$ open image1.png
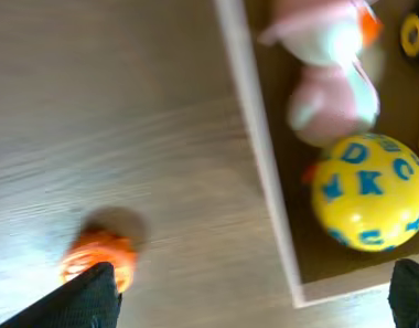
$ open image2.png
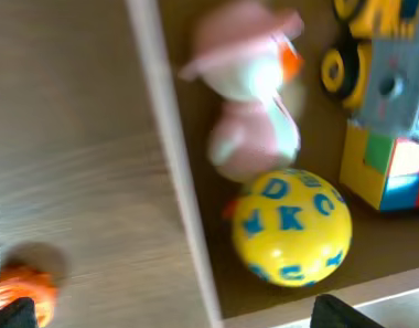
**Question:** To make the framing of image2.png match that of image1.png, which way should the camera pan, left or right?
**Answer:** Left.

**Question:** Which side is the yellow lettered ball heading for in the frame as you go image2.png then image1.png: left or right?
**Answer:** Right.

